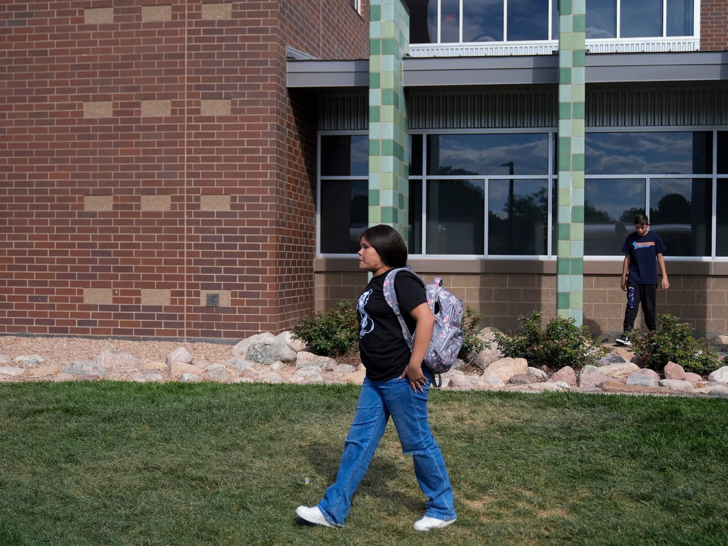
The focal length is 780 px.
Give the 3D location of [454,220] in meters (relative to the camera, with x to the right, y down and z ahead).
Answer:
(1.54, -0.90, 13.30)

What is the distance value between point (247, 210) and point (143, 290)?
6.68 feet

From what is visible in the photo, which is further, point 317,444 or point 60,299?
point 60,299

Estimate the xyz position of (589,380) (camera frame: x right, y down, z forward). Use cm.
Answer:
(242, 116, 831)

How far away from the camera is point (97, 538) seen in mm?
4209

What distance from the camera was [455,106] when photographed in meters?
13.2

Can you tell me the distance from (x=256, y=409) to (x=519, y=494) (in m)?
2.91

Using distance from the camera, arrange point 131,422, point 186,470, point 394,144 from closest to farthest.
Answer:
point 186,470
point 131,422
point 394,144

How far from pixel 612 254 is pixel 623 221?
0.58m

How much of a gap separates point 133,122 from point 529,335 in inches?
267

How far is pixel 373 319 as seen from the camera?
14.0ft

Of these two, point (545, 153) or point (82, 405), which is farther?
point (545, 153)

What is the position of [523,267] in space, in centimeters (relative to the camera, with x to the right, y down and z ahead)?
(262, -9, 1279)

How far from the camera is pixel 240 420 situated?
21.8 feet

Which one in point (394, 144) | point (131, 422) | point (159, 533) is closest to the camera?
point (159, 533)

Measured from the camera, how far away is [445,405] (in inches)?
281

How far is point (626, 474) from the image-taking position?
5.14 metres

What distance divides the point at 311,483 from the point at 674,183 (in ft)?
32.7

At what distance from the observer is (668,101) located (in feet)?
41.7

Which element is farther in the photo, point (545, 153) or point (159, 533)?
point (545, 153)

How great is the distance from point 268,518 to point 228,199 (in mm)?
7860

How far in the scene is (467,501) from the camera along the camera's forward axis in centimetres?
477

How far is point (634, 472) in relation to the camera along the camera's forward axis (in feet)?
17.0
